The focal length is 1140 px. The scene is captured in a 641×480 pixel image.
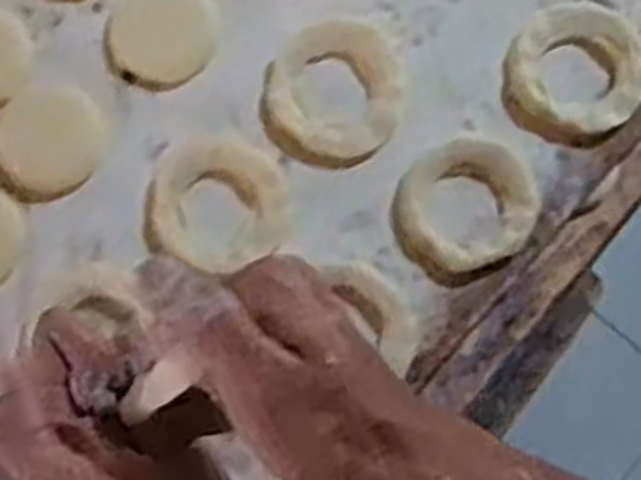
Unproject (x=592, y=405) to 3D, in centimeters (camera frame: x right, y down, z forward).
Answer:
(37.5, 22.8, 159.2)

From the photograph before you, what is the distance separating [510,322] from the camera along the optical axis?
22.51 inches

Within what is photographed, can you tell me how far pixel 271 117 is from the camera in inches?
22.05

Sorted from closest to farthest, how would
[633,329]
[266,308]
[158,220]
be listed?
[266,308], [158,220], [633,329]

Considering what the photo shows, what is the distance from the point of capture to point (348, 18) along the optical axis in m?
0.574

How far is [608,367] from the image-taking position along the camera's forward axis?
5.172 feet

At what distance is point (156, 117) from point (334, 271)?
0.117 meters

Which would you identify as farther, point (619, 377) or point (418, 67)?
point (619, 377)

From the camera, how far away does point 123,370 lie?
44.0cm

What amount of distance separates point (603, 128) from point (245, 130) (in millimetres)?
177

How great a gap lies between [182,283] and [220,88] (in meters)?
0.219

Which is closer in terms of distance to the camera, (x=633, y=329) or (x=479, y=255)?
(x=479, y=255)

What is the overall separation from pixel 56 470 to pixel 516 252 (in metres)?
0.255

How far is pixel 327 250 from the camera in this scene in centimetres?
55.0

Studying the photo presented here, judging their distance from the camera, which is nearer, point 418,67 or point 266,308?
point 266,308

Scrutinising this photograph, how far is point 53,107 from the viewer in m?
0.559

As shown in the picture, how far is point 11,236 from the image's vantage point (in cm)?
54.5

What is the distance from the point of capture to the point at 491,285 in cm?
56.0

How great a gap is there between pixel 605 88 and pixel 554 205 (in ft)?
0.225

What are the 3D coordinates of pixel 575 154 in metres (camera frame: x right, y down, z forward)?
(0.126, -0.042, 0.570)

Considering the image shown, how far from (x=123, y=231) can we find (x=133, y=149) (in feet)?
0.138

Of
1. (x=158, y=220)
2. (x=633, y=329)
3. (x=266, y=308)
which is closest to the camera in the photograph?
(x=266, y=308)

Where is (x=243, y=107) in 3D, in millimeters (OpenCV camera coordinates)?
(-38, -67, 567)
